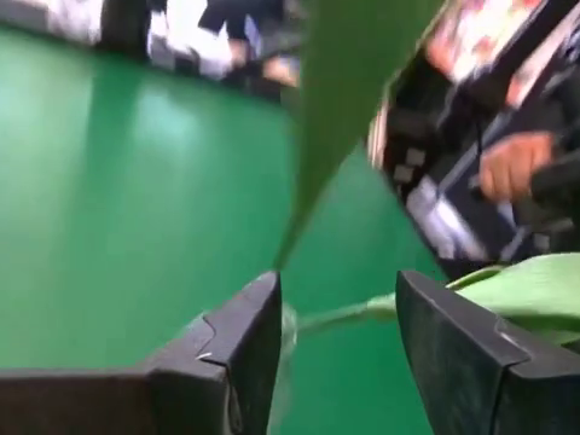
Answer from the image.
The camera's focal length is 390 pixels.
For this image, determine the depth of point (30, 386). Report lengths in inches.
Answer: 1.4
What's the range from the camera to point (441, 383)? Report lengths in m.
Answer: 0.077
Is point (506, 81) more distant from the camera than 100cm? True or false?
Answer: False.
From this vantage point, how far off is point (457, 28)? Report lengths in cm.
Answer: 236.3
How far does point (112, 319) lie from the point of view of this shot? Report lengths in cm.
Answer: 26.2
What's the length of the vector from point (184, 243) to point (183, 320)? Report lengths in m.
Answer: 0.075
